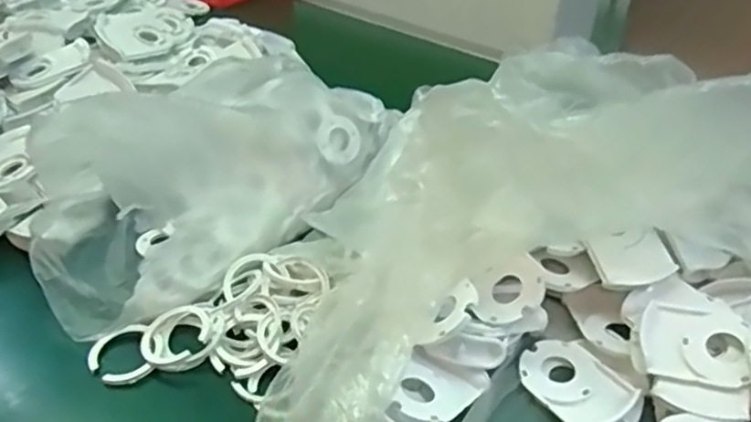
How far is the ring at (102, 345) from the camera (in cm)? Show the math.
Edges: (88, 367), (154, 368)
Real size ≈ 4.7 cm
Size in the image = √((154 − 88)² + (368 − 367)²) = 66 px
Focal length ≈ 670 px
Distance from the camera = focal length × real size / size in the image = 670 × 4.7 / 66 = 47.7 cm
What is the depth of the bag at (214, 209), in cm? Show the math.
Edges: (30, 246), (398, 113)
Real size ≈ 35.6 cm
Size in the image = √((398 − 30)² + (246 − 113)²) = 391 px
Distance from the camera = focal length × real size / size in the image = 670 × 35.6 / 391 = 61.0 cm
